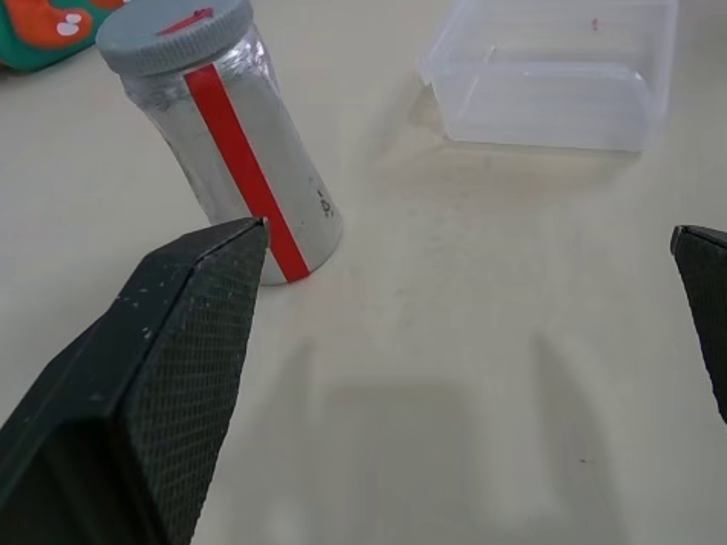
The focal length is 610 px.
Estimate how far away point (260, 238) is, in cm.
9.9
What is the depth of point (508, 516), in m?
0.158
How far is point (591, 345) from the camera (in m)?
0.190
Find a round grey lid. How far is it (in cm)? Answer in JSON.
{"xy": [179, 25], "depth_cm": 18.1}
